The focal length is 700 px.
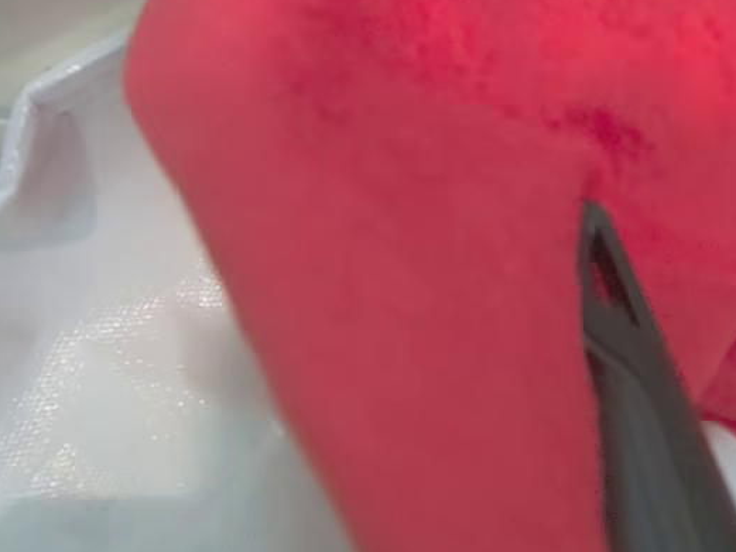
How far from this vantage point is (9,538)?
0.199 meters

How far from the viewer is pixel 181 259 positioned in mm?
201

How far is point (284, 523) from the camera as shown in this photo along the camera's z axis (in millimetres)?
207

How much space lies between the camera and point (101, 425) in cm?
20.3

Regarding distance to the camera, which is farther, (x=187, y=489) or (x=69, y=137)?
(x=187, y=489)

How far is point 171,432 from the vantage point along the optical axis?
207mm

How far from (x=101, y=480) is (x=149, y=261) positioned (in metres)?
0.058

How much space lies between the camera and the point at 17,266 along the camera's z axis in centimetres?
18.0

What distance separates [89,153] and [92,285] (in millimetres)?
40

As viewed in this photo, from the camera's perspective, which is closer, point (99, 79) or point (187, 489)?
point (99, 79)

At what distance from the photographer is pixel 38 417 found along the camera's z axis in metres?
0.198

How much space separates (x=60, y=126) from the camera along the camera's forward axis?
0.522ft

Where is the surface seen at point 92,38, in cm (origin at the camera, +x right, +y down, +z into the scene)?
(-5.4, -4.8, 14.8)

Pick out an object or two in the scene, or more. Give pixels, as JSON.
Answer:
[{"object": "striped garment", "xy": [554, 52]}]

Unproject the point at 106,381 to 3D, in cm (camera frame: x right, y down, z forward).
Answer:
(-6.6, 2.7, 20.3)

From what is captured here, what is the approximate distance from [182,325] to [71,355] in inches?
1.05

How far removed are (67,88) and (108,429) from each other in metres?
0.093
